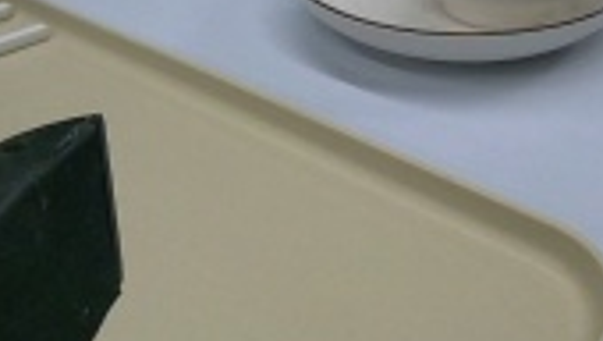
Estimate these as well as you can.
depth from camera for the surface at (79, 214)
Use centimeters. About 9.0 centimeters
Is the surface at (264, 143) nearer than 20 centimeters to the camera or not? No
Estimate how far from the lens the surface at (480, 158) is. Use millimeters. About 291 millimeters
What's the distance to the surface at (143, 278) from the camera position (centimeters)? About 25.0 centimeters
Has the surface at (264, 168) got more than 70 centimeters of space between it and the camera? No
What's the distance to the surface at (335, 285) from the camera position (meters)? About 0.240 meters
